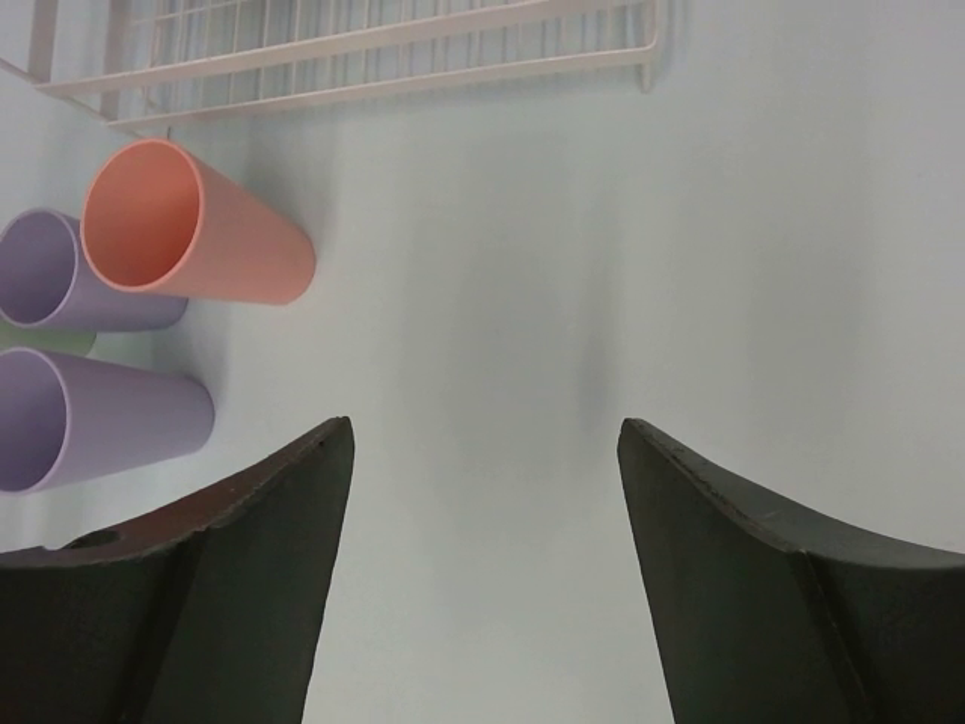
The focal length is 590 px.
### Relative to where the salmon-pink cup is in the frame, is the lavender plastic tumbler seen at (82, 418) up or down?
Down

### Hey, can you tell whether the salmon-pink cup is left or right of the gripper in this picture?
Left

### Right or left — which way should the gripper go to back away from the lavender plastic tumbler?
Right

